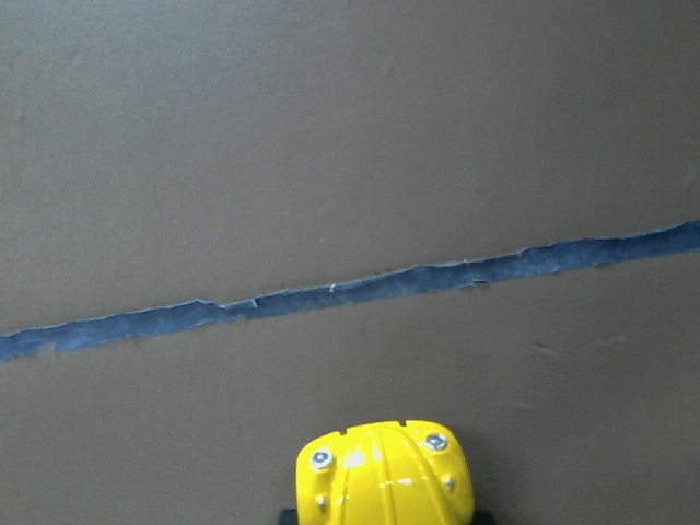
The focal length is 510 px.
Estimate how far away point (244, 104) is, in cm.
17.8
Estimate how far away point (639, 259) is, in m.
0.166
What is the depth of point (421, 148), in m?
0.173
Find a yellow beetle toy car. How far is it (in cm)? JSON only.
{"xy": [387, 473], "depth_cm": 12.7}
